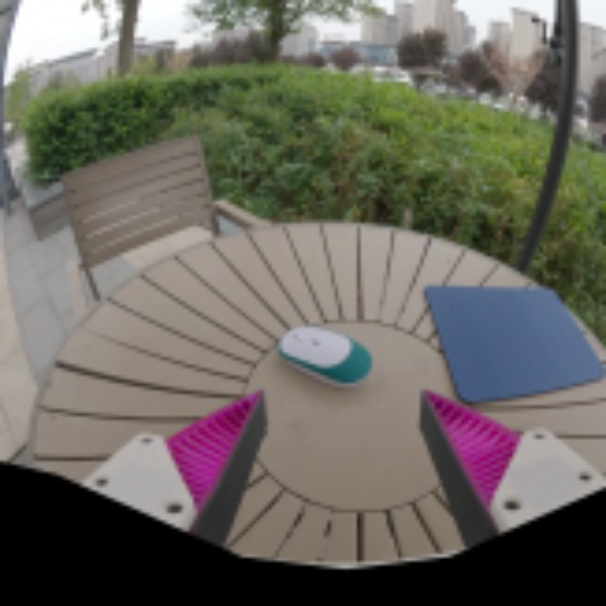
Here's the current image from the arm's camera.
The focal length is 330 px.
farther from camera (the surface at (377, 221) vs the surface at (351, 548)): surface at (377, 221)
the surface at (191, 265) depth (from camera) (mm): 499
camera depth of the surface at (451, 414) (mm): 126
